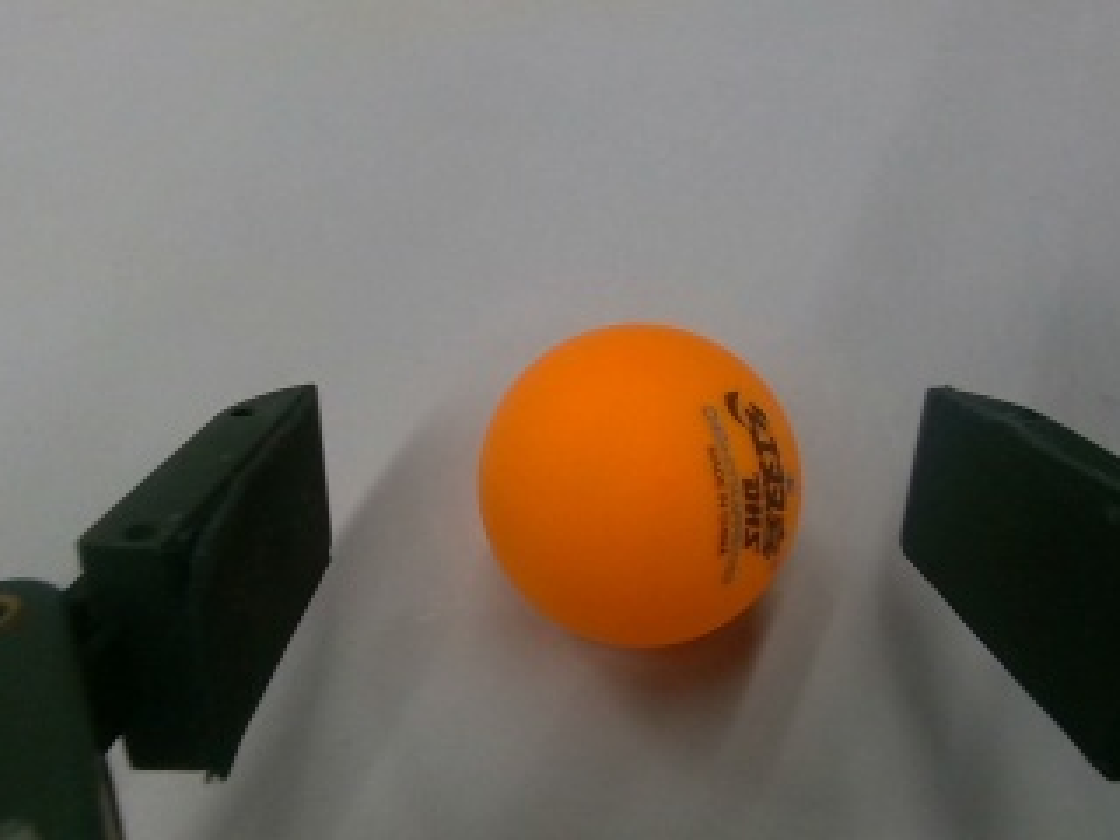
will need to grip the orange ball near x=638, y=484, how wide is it Something like 4 centimeters.
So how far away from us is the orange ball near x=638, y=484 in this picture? Estimated at 8 centimeters.
